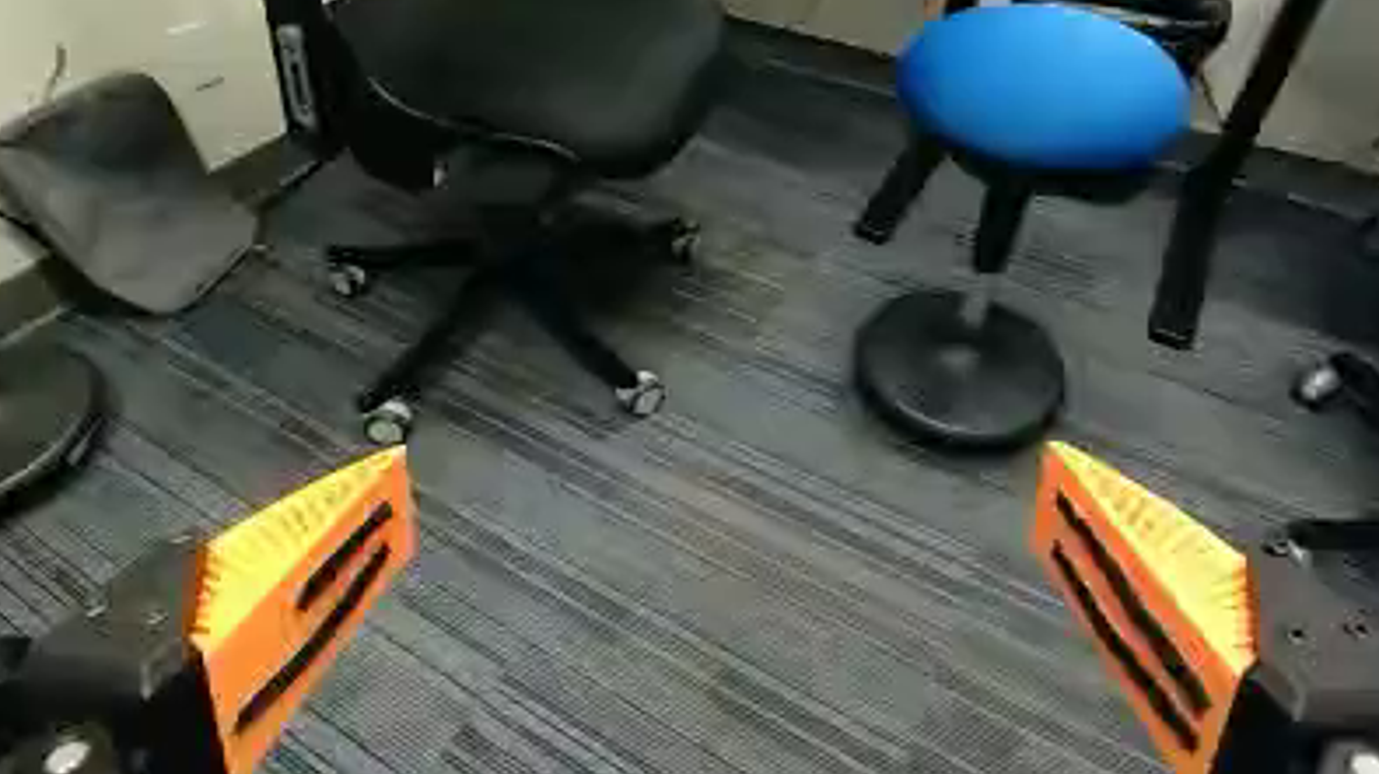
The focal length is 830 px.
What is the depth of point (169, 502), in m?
1.18
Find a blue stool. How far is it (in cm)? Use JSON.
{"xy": [1041, 96], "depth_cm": 87.9}
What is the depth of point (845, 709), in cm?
96.8
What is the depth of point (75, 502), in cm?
117.9
